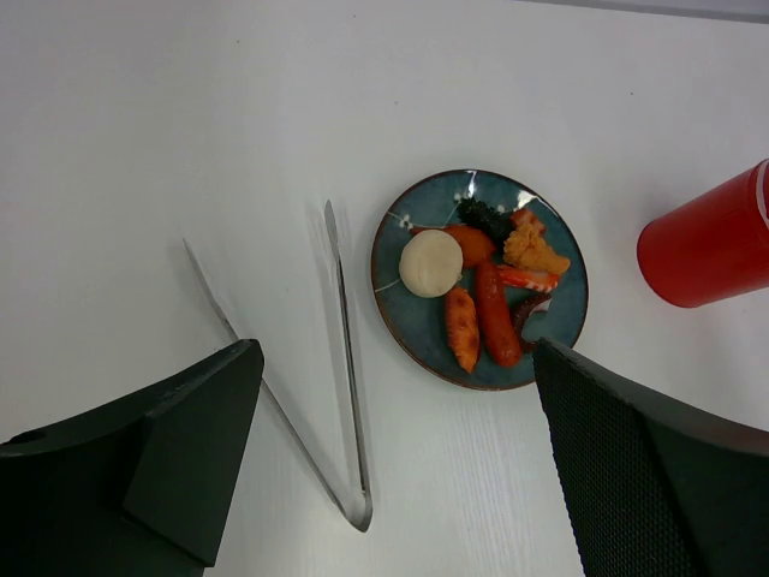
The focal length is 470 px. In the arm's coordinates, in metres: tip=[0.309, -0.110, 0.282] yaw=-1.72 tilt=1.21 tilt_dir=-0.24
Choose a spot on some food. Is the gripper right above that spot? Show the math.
Food: pixel (460, 307)
Spot straight below the gripper: (326, 410)
Gap right in the picture ≈ 0.111 m
Gap up in the picture ≈ 0.088 m
Picture right, in the arm's axes = (cos(yaw), sin(yaw)) = (cos(-1.72), sin(-1.72)) = (-0.149, -0.989)
Picture up, in the arm's axes = (-sin(yaw), cos(yaw)) = (0.989, -0.149)
Move = gap right × picture right + gap up × picture up = 0.111 × (-0.149, -0.989) + 0.088 × (0.989, -0.149) = (0.070, -0.123) m
Target = tip + move = (0.309, -0.110) + (0.070, -0.123) = (0.379, -0.233) m
Distance to move = √(0.070² + (-0.123)²) = 0.142 m
Lined up (within 0.02 m)? 0.142 ≥ 0.02, so no
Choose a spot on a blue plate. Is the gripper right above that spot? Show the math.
Blue plate: pixel (412, 317)
Spot straight below the gripper: (326, 410)
Gap right in the picture ≈ 0.071 m
Gap up in the picture ≈ 0.079 m
Picture right, in the arm's axes = (cos(yaw), sin(yaw)) = (cos(-1.72), sin(-1.72)) = (-0.149, -0.989)
Picture up, in the arm's axes = (-sin(yaw), cos(yaw)) = (0.989, -0.149)
Move = gap right × picture right + gap up × picture up = 0.071 × (-0.149, -0.989) + 0.079 × (0.989, -0.149) = (0.068, -0.082) m
Target = tip + move = (0.309, -0.110) + (0.068, -0.082) = (0.377, -0.192) m
Distance to move = √(0.068² + (-0.082)²) = 0.107 m
Lined up (within 0.02 m)? 0.107 ≥ 0.02, so no
